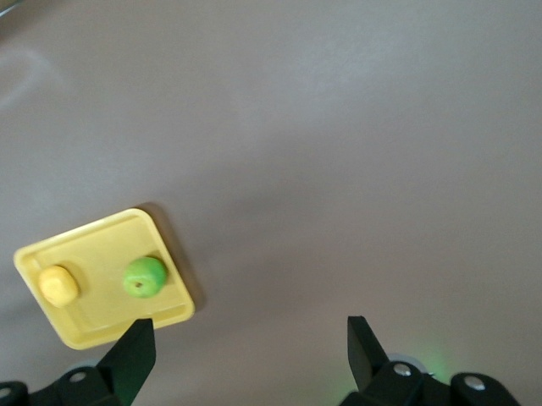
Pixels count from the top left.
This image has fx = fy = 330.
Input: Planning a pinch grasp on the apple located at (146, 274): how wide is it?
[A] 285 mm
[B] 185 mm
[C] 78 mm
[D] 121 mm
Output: C
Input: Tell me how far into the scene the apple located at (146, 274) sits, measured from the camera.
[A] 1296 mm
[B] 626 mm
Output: B
